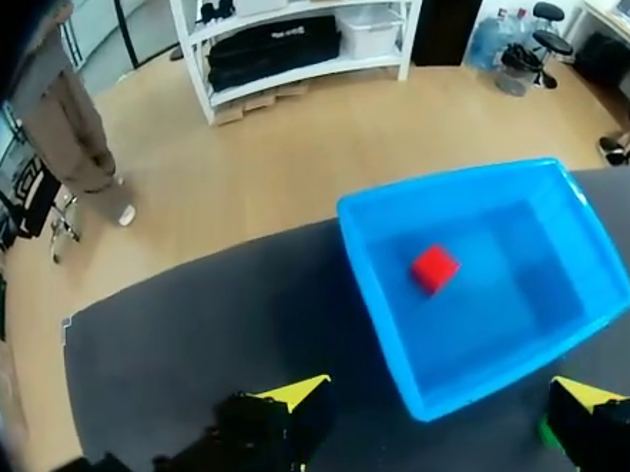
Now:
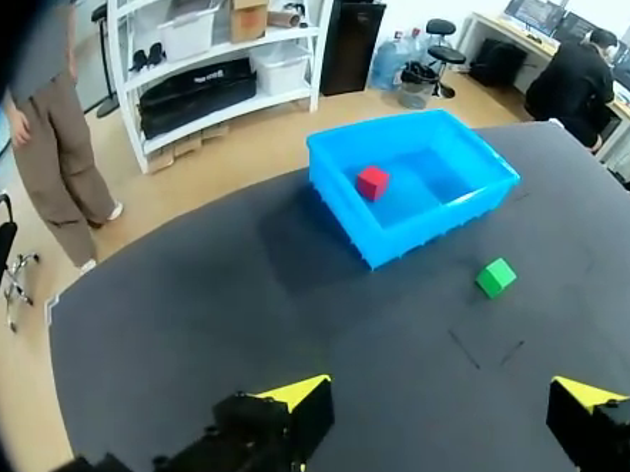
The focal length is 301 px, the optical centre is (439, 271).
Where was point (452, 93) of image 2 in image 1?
[554, 83]
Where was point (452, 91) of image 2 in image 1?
[554, 82]
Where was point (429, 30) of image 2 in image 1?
[536, 13]
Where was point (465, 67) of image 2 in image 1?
[570, 58]
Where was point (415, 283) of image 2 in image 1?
[461, 424]
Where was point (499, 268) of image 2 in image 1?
hidden
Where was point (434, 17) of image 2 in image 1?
[542, 0]
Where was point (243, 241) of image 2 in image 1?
[254, 325]
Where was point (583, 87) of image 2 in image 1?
out of view
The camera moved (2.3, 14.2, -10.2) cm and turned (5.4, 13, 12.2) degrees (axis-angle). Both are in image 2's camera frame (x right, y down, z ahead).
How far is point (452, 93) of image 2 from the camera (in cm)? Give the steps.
Same point in image 1: (554, 83)
Lens distortion: too large to triangulate
Estimated depth ≈ 210.6 cm
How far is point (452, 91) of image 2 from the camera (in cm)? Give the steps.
Same point in image 1: (554, 82)
Lens distortion: too large to triangulate
Estimated depth ≈ 212.9 cm
